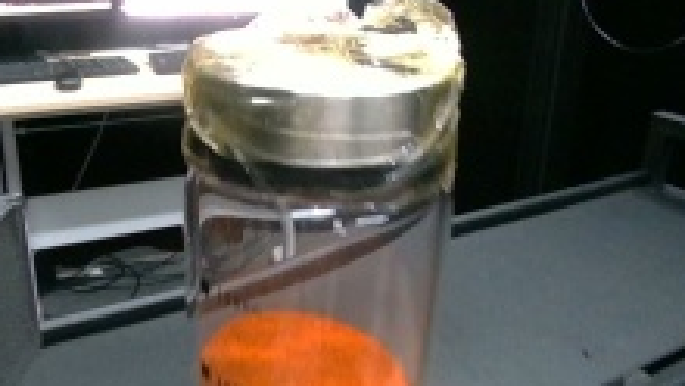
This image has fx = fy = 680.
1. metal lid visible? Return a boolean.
True
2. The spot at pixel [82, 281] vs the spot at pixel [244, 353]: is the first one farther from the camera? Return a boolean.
True
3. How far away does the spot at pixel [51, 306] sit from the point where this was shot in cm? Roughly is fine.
Looks like 195 centimetres.
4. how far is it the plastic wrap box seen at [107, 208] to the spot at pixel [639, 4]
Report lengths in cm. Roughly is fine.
There isn't a plastic wrap box in this view.
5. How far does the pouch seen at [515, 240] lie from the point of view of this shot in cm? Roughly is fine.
I'd need a view that shows the pouch, and this one doesn't.
